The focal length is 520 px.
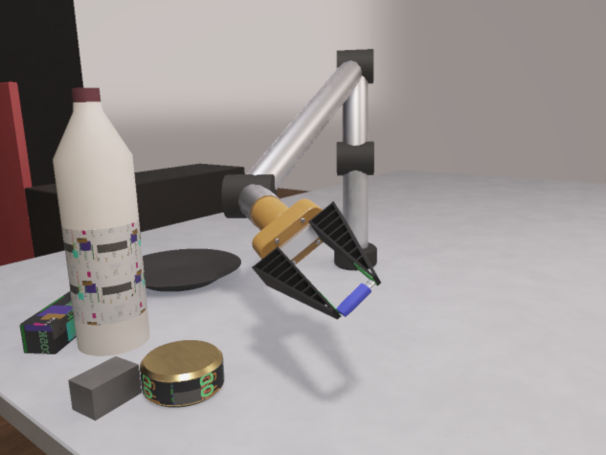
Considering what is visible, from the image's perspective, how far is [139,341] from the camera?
639 millimetres

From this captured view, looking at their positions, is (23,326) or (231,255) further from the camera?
(231,255)

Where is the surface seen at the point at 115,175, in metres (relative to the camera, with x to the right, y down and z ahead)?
(-0.212, -0.058, 0.584)

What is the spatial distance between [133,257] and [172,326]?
12.9 cm

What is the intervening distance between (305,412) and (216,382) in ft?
0.31

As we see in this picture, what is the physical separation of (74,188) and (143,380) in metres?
0.22

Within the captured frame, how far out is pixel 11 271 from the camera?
94.9 cm

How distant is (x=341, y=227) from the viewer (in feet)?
1.65

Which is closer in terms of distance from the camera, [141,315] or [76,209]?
[76,209]

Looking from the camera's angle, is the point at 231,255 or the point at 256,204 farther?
the point at 231,255

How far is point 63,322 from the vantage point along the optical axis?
0.64 meters

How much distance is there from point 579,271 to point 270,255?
0.61 metres

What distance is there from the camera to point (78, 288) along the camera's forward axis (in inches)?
23.77

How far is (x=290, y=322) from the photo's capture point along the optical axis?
0.70m

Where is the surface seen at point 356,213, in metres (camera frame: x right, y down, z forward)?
(0.092, -0.025, 0.897)

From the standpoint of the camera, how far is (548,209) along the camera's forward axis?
1.36 m

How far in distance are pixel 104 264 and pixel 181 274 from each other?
0.31 m

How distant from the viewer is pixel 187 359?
1.748ft

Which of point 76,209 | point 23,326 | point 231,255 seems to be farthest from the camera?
point 231,255

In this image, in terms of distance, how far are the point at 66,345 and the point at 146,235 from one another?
0.56m

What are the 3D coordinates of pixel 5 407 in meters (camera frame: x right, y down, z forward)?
(-0.310, 0.187, 0.537)

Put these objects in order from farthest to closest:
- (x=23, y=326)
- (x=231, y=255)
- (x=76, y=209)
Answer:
(x=231, y=255) > (x=23, y=326) > (x=76, y=209)

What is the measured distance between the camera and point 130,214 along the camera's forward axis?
60.9cm
